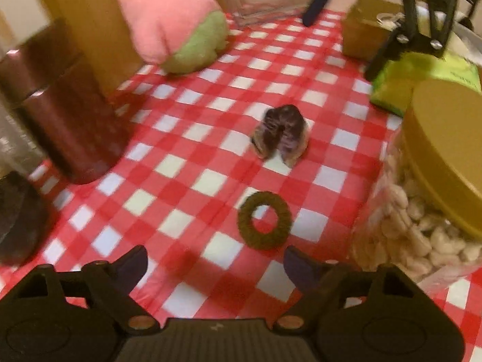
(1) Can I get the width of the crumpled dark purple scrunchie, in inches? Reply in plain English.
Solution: Probably around 2 inches.
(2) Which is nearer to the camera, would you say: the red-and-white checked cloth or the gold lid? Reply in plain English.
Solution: the gold lid
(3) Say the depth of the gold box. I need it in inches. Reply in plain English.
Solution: About 11 inches.
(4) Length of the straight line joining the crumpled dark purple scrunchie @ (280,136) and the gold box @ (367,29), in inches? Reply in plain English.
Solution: About 10 inches.
